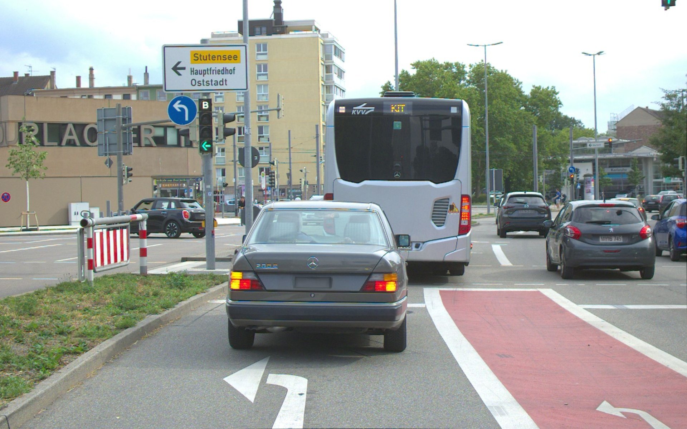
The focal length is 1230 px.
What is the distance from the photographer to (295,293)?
10.5 metres

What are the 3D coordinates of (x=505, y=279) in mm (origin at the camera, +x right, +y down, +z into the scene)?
(3026, 1256, 22532)

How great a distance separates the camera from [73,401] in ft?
28.9

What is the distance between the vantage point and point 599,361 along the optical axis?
11352 millimetres

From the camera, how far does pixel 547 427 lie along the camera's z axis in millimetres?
8103

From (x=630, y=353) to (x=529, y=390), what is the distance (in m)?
2.63

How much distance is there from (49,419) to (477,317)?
7.98 metres

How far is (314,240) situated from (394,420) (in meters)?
4.46

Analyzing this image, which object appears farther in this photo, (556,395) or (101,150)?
(101,150)

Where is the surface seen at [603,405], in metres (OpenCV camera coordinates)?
(1.92, 1.42, 9.00)

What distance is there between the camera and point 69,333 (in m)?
11.9

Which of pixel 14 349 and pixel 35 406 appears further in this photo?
pixel 14 349

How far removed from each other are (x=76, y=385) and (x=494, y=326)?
20.9 ft

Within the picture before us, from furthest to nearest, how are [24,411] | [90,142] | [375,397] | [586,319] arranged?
[90,142] → [586,319] → [375,397] → [24,411]

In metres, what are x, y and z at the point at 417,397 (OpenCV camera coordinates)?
(0.58, 1.42, 9.34)

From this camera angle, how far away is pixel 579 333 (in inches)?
538

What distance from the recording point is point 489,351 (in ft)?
39.0

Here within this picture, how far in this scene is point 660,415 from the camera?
8.57 metres

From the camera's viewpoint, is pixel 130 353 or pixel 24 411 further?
pixel 130 353

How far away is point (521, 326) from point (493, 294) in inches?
184

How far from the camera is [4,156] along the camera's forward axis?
228 feet

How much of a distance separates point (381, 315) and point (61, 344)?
3.10m

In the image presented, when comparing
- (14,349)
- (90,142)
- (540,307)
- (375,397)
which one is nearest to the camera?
(375,397)
